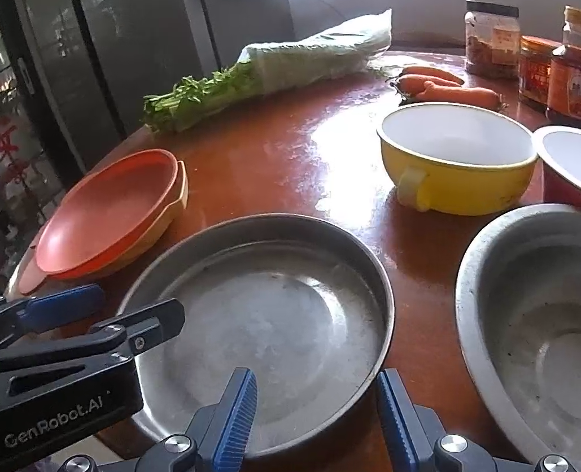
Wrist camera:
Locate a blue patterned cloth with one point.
I can't find the blue patterned cloth in this picture.

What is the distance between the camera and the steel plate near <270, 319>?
about 17.3 centimeters

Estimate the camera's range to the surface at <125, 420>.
about 14.2 centimeters

